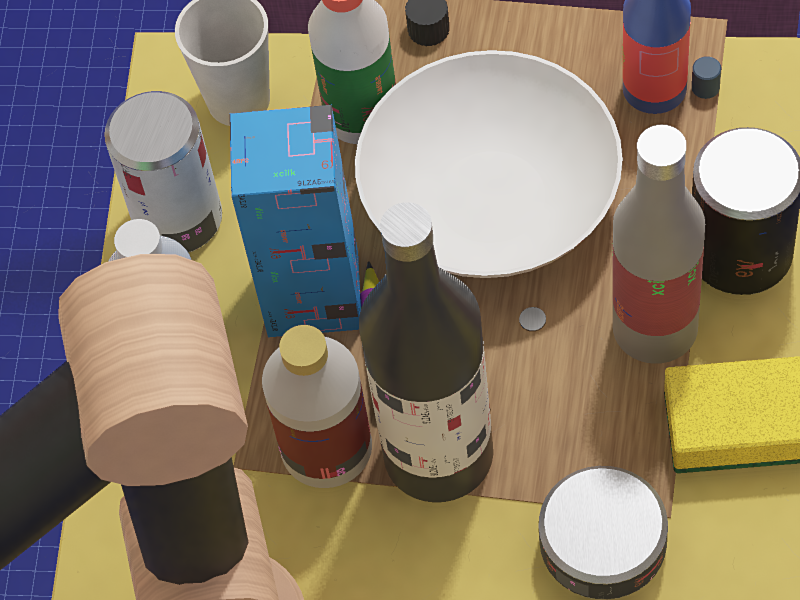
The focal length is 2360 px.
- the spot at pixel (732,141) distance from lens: 1.6m
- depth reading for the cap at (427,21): 1.8m
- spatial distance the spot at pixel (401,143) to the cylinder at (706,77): 0.2m
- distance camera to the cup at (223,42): 1.8m
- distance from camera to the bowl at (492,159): 1.7m
